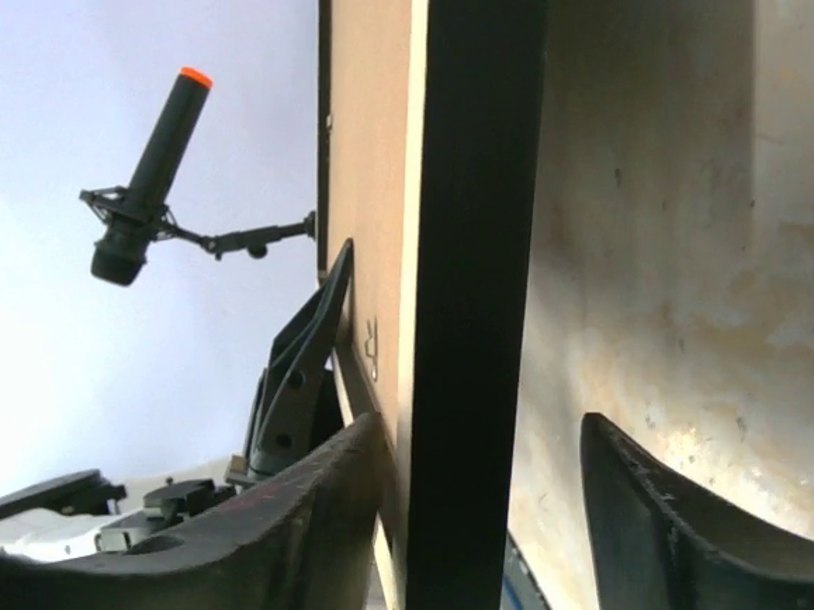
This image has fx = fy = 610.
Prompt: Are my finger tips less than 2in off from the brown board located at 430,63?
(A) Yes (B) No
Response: B

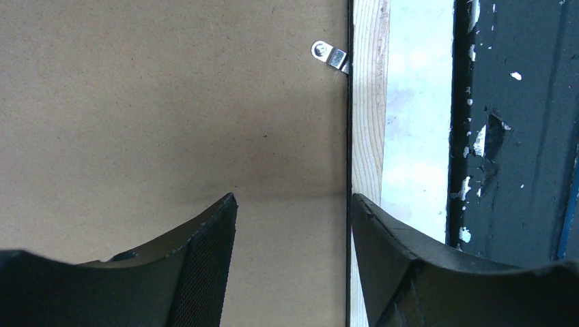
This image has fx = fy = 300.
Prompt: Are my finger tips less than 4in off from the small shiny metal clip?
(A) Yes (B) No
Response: A

